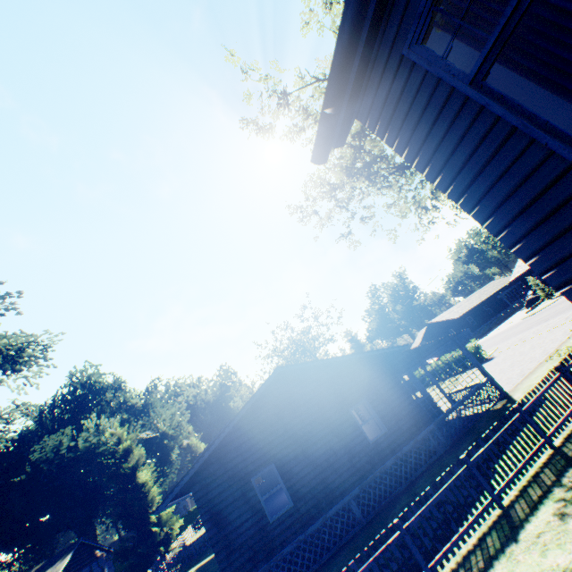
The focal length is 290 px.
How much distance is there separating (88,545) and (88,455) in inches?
377

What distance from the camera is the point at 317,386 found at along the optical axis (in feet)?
44.2

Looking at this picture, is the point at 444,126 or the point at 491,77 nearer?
the point at 444,126

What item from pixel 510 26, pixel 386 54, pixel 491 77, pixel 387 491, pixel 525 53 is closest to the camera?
pixel 510 26

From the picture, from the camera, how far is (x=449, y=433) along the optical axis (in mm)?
13125

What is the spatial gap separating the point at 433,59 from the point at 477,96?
0.58 m

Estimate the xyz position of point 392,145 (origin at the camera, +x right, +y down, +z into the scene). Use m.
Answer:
(1.24, -1.63, 3.32)

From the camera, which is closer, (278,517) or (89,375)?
(278,517)

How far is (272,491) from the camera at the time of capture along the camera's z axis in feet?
36.5

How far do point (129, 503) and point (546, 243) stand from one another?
39.9m

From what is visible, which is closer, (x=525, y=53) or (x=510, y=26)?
(x=510, y=26)

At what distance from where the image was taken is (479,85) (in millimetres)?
2430

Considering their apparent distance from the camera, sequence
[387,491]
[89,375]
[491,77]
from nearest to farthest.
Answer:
[491,77] < [387,491] < [89,375]

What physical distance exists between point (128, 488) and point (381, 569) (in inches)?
1316

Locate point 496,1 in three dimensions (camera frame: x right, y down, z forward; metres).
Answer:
(1.79, -2.42, 2.43)

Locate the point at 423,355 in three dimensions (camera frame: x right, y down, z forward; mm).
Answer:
(6910, 3489, 14406)

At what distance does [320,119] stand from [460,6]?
1.56m

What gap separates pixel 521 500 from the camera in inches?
273

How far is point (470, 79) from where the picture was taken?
7.96 ft

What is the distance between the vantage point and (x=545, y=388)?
8922mm

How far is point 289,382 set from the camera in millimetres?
13383

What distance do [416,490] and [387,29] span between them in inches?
538

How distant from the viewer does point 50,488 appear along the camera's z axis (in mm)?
32750
